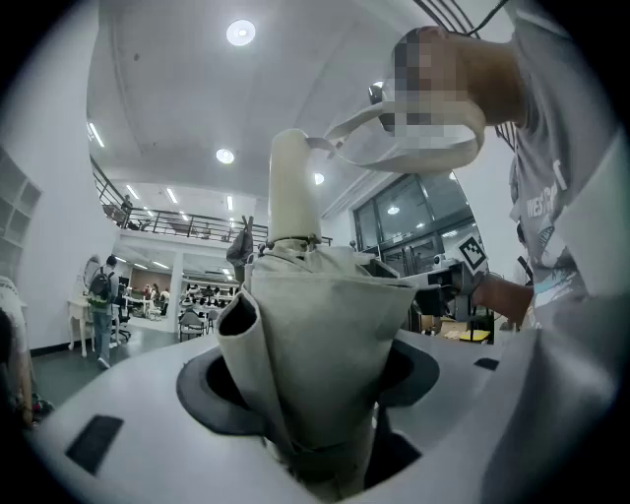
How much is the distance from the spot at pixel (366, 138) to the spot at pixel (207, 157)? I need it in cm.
508.6 centimetres
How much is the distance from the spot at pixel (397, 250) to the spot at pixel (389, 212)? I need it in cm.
126.8 centimetres
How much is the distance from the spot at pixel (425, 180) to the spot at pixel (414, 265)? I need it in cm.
222.0 centimetres
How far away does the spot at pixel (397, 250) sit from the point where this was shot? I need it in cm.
364.2 centimetres
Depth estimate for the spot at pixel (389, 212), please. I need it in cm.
411.2 centimetres
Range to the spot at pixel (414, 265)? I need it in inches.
123.4 inches
